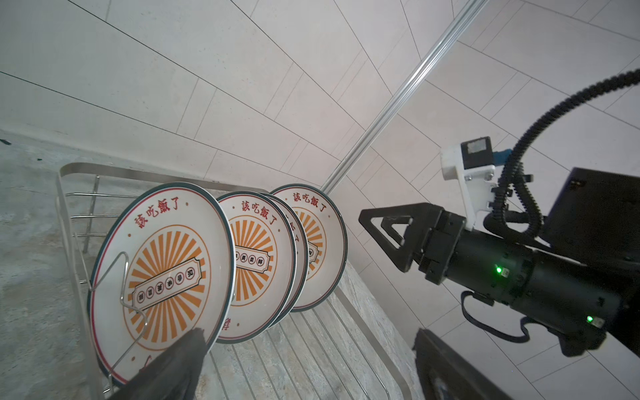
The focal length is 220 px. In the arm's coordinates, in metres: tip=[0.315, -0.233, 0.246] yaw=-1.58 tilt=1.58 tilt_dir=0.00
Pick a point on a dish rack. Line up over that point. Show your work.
Dish rack: pixel (318, 356)
Where the gripper would land: below the picture
Error right in the picture: about 0.195 m
Error up in the picture: about 0.193 m
Picture right, in the arm's axes = (cos(yaw), sin(yaw)) = (cos(-1.58), sin(-1.58)) = (-0.009, -1.000)
Picture up, in the arm's axes = (-sin(yaw), cos(yaw)) = (1.000, -0.009)
Move = error right * picture right + error up * picture up = 0.195 * (-0.009, -1.000) + 0.193 * (1.000, -0.009) = (0.191, -0.197) m
Goal = tip + move = (0.315, -0.233) + (0.191, -0.197) = (0.506, -0.430) m
Distance to move = sqrt(0.191^2 + (-0.197)^2) = 0.274 m
Lined up already (within 0.02 m)? 0.274 >= 0.02, so no
